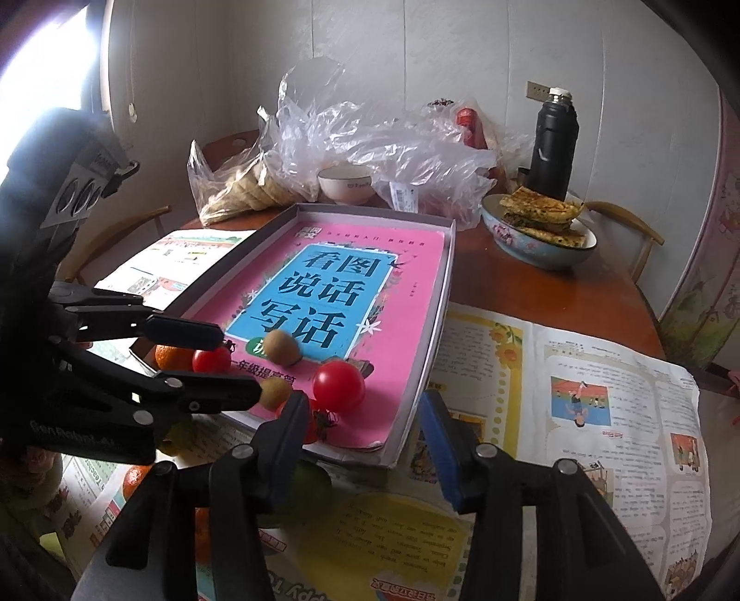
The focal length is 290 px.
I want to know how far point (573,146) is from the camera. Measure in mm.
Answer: Around 410 millimetres.
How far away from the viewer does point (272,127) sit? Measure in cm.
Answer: Around 37.6 centimetres.
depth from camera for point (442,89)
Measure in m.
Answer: Around 0.773 metres.
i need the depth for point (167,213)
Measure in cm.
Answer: Around 90.2 centimetres.
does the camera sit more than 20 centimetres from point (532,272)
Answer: Yes.
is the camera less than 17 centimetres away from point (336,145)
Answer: No.
